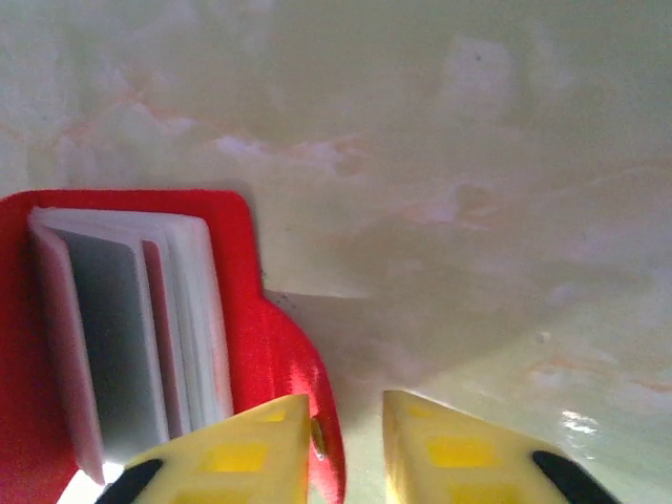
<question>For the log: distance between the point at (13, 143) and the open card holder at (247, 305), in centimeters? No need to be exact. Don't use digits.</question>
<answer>eleven centimetres</answer>
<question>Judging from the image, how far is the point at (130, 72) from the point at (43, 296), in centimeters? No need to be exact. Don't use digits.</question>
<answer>seven centimetres</answer>
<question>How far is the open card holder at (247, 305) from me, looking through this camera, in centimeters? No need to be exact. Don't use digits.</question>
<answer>eleven centimetres</answer>
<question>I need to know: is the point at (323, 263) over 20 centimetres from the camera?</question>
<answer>nope</answer>
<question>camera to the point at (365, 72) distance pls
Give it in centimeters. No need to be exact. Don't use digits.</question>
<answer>nine centimetres</answer>
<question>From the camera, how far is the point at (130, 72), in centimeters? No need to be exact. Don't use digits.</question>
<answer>eleven centimetres</answer>
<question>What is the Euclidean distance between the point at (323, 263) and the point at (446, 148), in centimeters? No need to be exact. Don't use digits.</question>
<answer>four centimetres</answer>
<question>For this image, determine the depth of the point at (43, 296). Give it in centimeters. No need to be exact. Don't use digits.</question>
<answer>twelve centimetres</answer>
